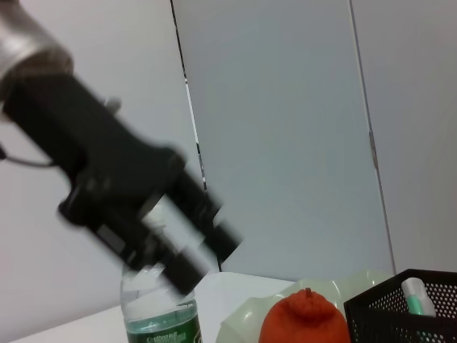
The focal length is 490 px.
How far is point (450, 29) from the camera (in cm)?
51.3
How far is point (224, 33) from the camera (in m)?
0.801
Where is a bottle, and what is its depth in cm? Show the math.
Location: (160, 317)
Endpoints: (124, 322), (196, 311)
Size in the image = √((196 − 124)² + (322 − 311)²) = 73 px
Actual size ≈ 5.8 cm
Depth = focal length × actual size / size in the image = 490 × 5.8 / 73 = 38.9 cm
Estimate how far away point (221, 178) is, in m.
0.876
